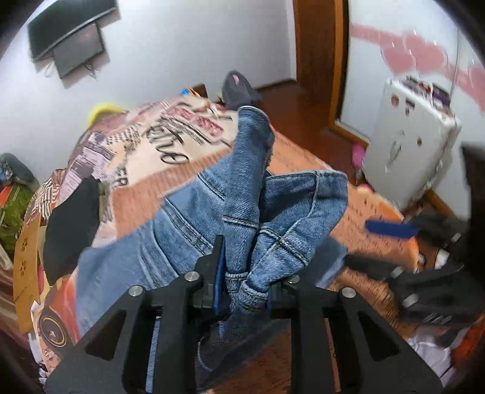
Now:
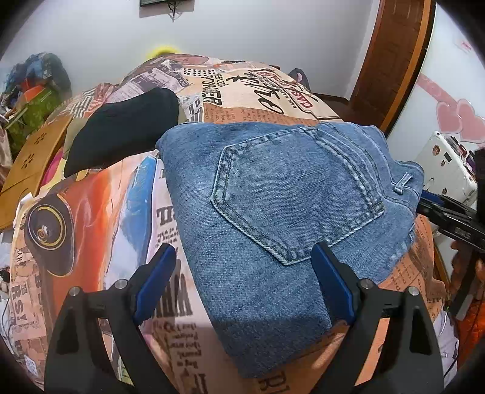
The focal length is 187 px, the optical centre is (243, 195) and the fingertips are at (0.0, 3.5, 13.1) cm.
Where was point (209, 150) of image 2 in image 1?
[88, 283]
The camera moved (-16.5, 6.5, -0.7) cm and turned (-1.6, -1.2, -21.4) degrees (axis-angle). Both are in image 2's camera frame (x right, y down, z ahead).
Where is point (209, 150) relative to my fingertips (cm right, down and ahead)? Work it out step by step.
Match in image 1: (88, 283)
Lens distortion: too large to triangulate
Estimated depth ≈ 15.3 cm
Right of the camera ≈ -2.9 cm
Down from the camera ≈ -3.8 cm
From the fingertips = (right, down, depth) − fingertips = (-2.9, -3.8, 15.3) − (0.0, 3.5, 13.1) = (-2.9, -7.3, 2.2) cm
Between the fingers? no
